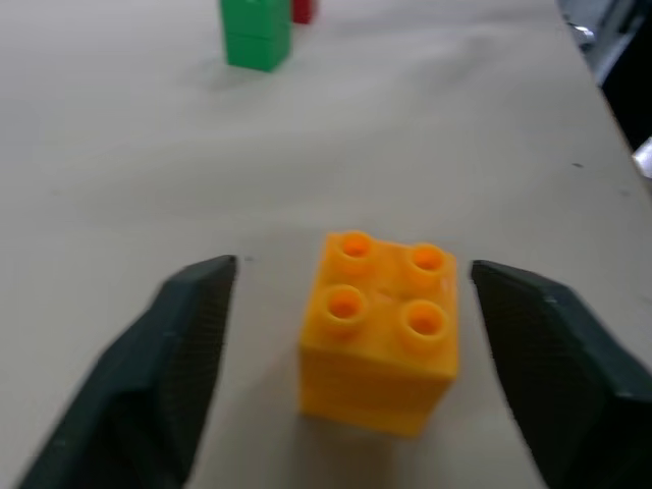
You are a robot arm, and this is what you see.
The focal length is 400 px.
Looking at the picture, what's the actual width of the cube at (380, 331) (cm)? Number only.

3.3

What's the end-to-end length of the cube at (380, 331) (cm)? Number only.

4.8

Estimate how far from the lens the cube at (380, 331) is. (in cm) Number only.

8.7

